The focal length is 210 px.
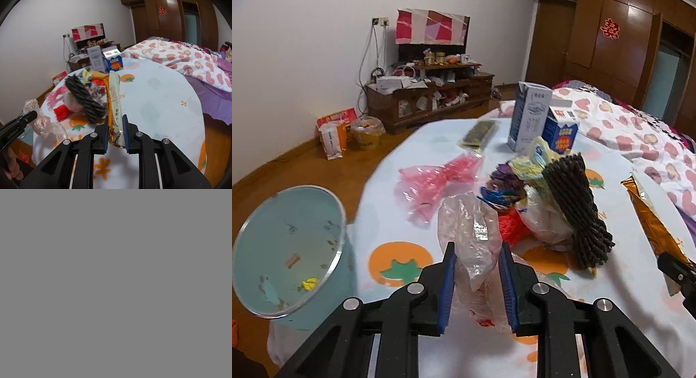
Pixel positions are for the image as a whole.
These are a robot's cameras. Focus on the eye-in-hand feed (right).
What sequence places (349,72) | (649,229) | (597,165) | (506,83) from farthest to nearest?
(506,83)
(349,72)
(597,165)
(649,229)

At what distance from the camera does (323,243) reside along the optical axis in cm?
34.8

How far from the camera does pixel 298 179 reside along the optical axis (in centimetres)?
121.4

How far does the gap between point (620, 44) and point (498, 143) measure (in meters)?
3.404

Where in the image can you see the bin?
(290, 248)

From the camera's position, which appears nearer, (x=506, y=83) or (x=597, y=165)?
(x=597, y=165)

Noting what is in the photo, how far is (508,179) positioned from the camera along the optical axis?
0.278 meters

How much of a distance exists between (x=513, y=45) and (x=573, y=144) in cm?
366.8

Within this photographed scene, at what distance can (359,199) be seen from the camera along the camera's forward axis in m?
1.137

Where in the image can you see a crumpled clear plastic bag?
[468,226]

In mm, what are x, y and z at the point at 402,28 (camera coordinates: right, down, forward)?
(-583, -1445, 1468)

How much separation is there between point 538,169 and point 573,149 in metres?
0.265

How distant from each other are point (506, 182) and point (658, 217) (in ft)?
0.639

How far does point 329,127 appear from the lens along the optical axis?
4.353 ft

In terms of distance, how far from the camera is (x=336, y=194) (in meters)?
1.148

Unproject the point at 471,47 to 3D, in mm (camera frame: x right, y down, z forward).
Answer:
(66, -1914, 2439)

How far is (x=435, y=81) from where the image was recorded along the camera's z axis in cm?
181.5

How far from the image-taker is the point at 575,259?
207 mm

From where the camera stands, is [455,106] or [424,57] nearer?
[424,57]
